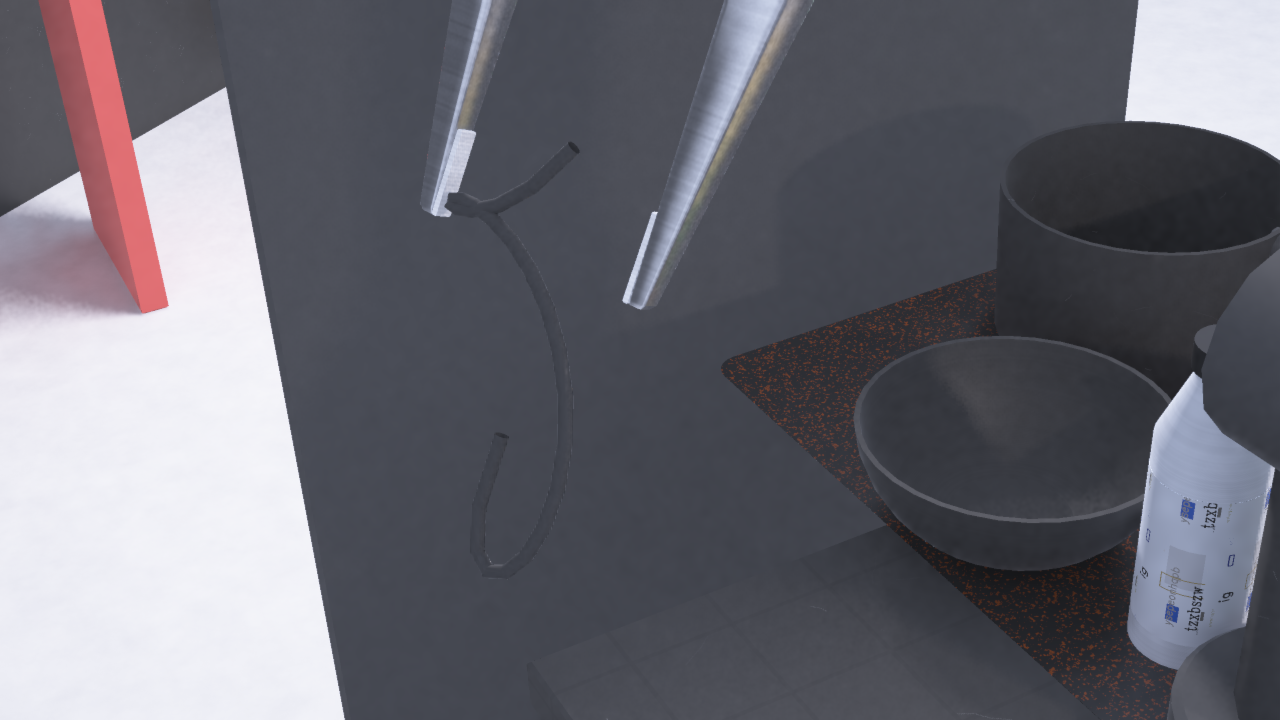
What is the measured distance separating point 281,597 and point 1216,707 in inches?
69.13

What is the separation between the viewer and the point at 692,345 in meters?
1.26

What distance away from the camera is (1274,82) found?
3.55 meters

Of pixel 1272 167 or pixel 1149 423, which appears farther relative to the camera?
pixel 1272 167

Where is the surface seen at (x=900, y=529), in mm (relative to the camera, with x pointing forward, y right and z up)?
(908, 135, -88)

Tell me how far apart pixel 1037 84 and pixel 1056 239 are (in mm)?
362

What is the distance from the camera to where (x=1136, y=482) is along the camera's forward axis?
0.89m

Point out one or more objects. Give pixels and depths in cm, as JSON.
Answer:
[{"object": "bowl", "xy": [1011, 448], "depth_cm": 94.4}]

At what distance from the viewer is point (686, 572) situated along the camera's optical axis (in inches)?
53.75

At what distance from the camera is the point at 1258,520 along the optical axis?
0.77 metres

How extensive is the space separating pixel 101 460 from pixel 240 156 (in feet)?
5.57

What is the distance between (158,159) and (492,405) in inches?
97.78

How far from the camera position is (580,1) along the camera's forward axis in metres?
1.08

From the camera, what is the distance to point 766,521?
4.531 feet

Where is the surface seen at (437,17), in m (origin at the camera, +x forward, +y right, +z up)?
(1.044, -0.121, 0.204)

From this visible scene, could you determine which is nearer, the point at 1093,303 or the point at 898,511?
the point at 898,511

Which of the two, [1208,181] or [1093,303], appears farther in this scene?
[1208,181]

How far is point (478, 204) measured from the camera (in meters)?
0.44
